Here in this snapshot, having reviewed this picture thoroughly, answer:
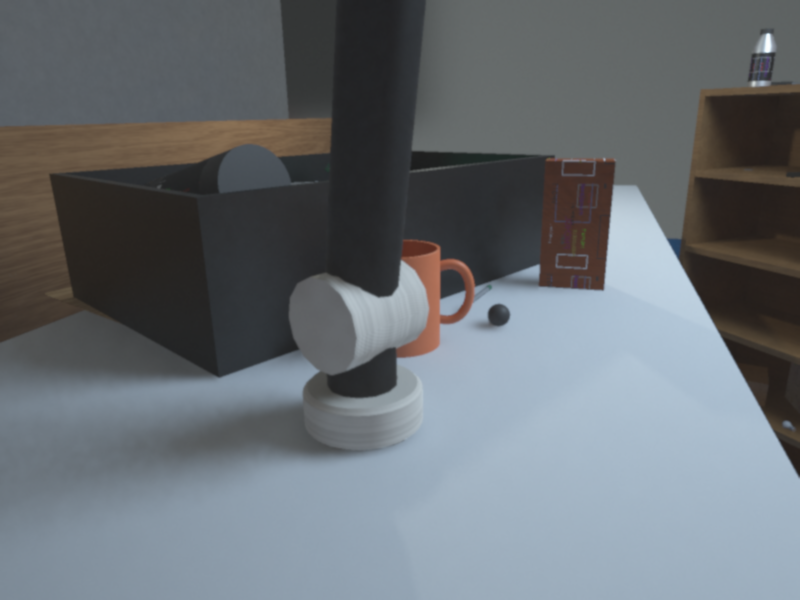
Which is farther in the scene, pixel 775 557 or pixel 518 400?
pixel 518 400

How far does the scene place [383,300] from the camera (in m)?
0.412

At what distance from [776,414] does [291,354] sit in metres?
1.548

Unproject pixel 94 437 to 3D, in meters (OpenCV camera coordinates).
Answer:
(-0.238, 0.107, 0.454)

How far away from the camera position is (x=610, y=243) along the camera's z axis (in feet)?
3.560

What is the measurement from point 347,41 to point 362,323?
177 millimetres

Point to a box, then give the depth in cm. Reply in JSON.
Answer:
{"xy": [576, 222], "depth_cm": 78.3}

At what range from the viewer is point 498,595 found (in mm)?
298

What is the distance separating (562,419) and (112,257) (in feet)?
1.734

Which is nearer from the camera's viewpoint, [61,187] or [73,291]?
[61,187]

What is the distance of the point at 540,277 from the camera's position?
0.819 metres

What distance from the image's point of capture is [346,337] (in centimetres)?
39.8

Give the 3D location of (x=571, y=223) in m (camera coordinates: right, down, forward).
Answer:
(0.231, -0.103, 0.785)

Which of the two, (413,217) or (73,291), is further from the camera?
(73,291)

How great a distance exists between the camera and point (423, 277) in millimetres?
574

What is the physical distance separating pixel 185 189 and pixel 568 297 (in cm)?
49.2

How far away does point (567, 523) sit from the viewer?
13.73 inches

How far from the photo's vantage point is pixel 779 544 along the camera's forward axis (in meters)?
0.329
